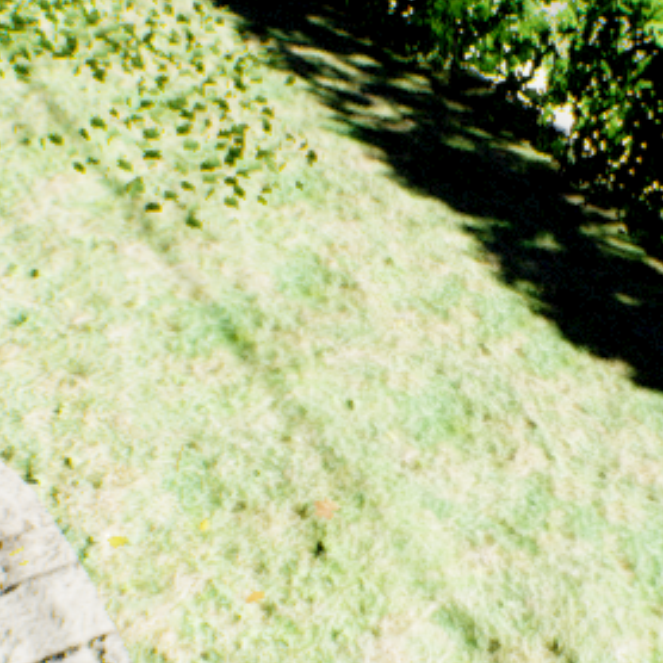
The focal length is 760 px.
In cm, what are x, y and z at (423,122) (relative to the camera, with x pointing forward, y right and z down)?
(796, 98, -199)

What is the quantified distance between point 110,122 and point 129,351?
9.10 ft

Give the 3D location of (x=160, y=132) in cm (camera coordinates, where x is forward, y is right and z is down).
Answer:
(663, -121, -144)

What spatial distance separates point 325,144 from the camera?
714 cm

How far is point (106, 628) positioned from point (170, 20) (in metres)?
6.99

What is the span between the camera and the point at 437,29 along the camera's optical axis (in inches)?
318

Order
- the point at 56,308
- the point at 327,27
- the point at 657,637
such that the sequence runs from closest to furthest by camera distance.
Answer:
the point at 657,637, the point at 56,308, the point at 327,27

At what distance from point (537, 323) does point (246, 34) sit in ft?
16.5

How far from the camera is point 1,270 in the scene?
16.3ft

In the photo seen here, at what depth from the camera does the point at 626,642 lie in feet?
10.8

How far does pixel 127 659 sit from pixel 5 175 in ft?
12.4

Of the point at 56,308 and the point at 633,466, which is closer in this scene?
the point at 633,466

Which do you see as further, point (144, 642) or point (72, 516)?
point (72, 516)

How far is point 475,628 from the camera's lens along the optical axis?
3.29 m

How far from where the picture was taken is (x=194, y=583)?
336 cm

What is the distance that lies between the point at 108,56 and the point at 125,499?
507cm

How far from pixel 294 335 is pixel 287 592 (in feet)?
6.20

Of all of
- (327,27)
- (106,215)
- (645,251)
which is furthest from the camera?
(327,27)

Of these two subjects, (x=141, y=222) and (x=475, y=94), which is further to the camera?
(x=475, y=94)

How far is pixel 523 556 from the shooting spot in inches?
144

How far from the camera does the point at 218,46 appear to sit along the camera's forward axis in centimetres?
843

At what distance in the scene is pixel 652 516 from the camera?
400 centimetres

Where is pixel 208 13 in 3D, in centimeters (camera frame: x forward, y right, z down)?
(913, -114, -320)
